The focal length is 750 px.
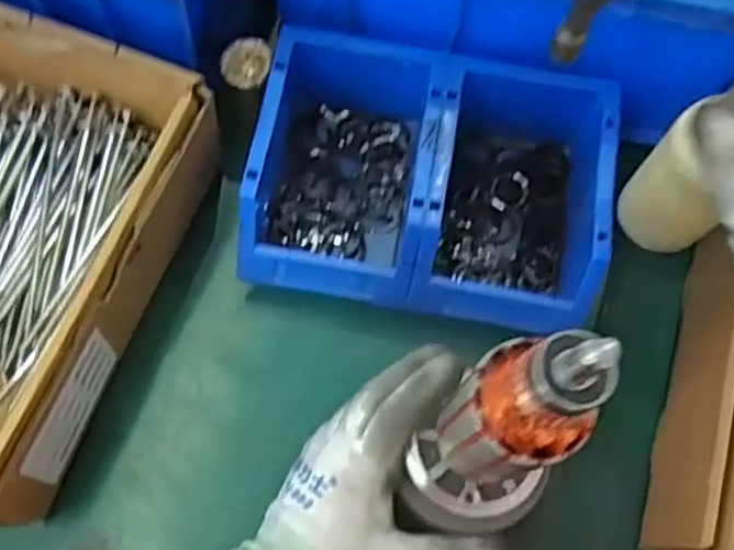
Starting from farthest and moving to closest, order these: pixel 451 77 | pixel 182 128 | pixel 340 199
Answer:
pixel 340 199 → pixel 451 77 → pixel 182 128

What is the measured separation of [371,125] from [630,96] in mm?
167

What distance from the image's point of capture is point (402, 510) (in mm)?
381

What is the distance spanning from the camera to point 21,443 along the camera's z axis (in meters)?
0.36

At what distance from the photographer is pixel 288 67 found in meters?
0.47

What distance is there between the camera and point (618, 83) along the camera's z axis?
0.47 meters

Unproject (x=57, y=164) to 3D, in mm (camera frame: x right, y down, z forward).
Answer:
(-190, -68, 460)

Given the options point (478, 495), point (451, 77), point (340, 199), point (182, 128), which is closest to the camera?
point (478, 495)

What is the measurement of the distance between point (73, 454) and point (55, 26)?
25.3 centimetres

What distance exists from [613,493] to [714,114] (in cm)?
24.8

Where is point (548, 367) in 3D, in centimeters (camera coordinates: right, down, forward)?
(5.8, 3.0, 24.2)

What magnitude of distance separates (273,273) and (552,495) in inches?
8.54

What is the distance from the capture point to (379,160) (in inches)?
20.43

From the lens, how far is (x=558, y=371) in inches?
9.54

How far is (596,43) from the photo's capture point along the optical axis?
468mm

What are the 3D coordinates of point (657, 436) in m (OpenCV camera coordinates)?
(0.178, 0.099, 0.466)

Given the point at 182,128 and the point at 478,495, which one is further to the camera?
the point at 182,128

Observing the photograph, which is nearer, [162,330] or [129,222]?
[129,222]

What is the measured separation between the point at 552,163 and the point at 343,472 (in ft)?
0.86

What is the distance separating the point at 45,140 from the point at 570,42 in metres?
0.33

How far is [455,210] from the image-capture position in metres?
0.51

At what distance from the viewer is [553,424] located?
275 mm

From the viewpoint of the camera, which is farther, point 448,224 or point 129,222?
point 448,224
